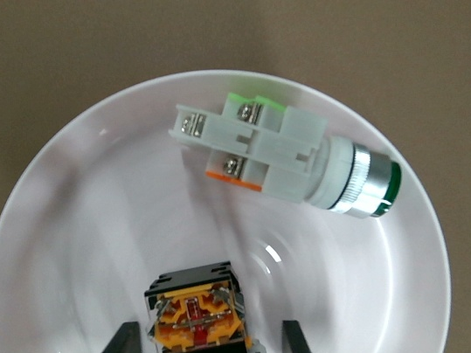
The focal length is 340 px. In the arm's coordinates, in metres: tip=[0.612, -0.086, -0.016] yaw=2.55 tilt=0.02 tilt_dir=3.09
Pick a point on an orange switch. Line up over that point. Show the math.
Orange switch: pixel (199, 326)
Spot straight below the gripper: (210, 334)
Offset right in the picture ≈ -0.002 m
Offset up in the picture ≈ 0.021 m
Picture right, in the arm's axes = (cos(yaw), sin(yaw)) = (cos(2.55), sin(2.55)) = (-0.830, 0.558)
Picture up, in the arm's axes = (-sin(yaw), cos(yaw)) = (-0.558, -0.830)
Move = offset right × picture right + offset up × picture up = -0.002 × (-0.830, 0.558) + 0.021 × (-0.558, -0.830) = (-0.010, -0.019) m
Goal = tip + move = (0.612, -0.086) + (-0.010, -0.019) = (0.602, -0.105) m
Length of the move = √((-0.010)² + (-0.019)²) = 0.021 m
Lined up before the move (within 0.02 m)? 0.021 ≥ 0.02, so no
